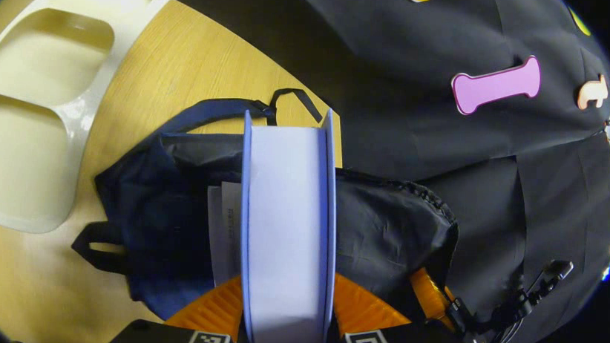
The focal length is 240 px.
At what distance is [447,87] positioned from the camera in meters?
0.449

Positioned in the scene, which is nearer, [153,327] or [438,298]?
[153,327]

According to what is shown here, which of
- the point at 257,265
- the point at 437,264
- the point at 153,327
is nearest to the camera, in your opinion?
the point at 153,327

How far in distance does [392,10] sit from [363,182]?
1.119 ft

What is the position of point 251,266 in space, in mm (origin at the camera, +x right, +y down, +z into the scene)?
(-25, 50, 100)

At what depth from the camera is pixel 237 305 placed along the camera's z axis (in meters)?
0.097

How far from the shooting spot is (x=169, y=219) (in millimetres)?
225

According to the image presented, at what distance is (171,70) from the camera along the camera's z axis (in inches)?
10.91

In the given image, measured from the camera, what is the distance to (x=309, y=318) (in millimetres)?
97

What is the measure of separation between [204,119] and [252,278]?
27.7 centimetres

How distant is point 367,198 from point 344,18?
348mm

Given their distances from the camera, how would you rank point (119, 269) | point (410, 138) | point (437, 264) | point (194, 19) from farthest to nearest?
point (410, 138) → point (194, 19) → point (437, 264) → point (119, 269)

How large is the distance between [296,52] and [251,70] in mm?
108

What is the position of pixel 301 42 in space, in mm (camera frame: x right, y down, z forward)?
(-1, -289, 402)

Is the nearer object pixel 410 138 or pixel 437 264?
pixel 437 264

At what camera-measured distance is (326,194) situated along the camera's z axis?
0.113 meters

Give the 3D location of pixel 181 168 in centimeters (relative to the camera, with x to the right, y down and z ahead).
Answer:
(-13.7, -0.5, 23.8)

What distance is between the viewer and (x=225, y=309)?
0.301 ft

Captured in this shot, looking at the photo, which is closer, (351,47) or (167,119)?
(167,119)

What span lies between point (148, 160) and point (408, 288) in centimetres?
35.1

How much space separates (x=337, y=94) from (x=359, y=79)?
9.9cm

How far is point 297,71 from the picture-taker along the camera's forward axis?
0.512 metres

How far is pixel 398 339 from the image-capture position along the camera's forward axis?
0.062 meters
